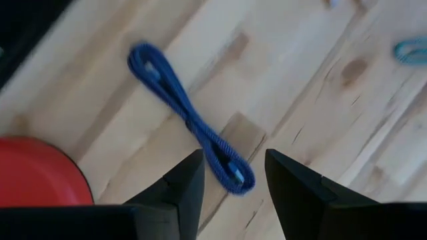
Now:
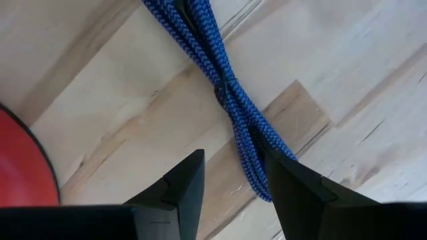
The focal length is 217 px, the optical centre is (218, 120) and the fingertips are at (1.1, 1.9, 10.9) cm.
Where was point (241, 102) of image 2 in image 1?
[203, 128]
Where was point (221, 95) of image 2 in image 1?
[190, 126]
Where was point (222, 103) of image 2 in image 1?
[192, 132]
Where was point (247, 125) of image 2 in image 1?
[211, 144]
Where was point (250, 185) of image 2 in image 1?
[221, 185]
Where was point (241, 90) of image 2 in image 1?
[202, 122]
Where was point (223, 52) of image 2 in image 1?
[187, 100]
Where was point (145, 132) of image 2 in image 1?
[146, 156]
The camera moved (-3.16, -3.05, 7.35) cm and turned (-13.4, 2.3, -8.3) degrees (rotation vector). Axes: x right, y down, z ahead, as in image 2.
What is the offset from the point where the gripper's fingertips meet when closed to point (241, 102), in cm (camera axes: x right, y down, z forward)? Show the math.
Same point in image 1: (203, 128)
Lens distortion: small
Corrected for the turn = (203, 128) rotated by (13.4, -2.3, 8.3) degrees = (197, 74)
Disparity in x = 197 - 241 = -44 px
Pixels from centre = 197 - 218 = -21 px
Depth = (focal length * move right - pixels from centre * move ahead) / disparity = (217 * (-3.16) - (-21) * 7.35) / (-44) = (-685.72 - (-154.35)) / (-44) = -531.37 / (-44) = 12.1 cm
Right of the camera = (x - centre x) * depth / focal length = (241 - 218) * 12.1 / 217 = 1.3 cm
Down from the camera = (y - centre y) * depth / focal length = (102 - 120) * 12.1 / 217 = -1.0 cm
Offset = (right, down, depth) - fingertips = (1.3, -1.0, 12.1) - (1.1, 1.9, 10.9) = (0.2, -2.9, 1.2) cm
Is that point where the fingertips would close? no
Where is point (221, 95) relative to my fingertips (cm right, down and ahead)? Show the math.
Same point in image 1: (190, 126)
Lens distortion: small
Corrected for the turn = (190, 126) rotated by (13.4, -2.3, 8.3) degrees = (183, 70)
Disparity in x = 183 - 221 = -38 px
Pixels from centre = 183 - 218 = -35 px
Depth = (focal length * move right - pixels from centre * move ahead) / disparity = (217 * (-3.16) - (-35) * 7.35) / (-38) = (-685.72 - (-257.25)) / (-38) = -428.47 / (-38) = 11.3 cm
Right of the camera = (x - centre x) * depth / focal length = (221 - 218) * 11.3 / 217 = 0.2 cm
Down from the camera = (y - centre y) * depth / focal length = (95 - 120) * 11.3 / 217 = -1.3 cm
Offset = (right, down, depth) - fingertips = (0.2, -1.3, 11.3) - (1.1, 1.9, 10.9) = (-0.9, -3.2, 0.4) cm
Is that point where the fingertips would close? no
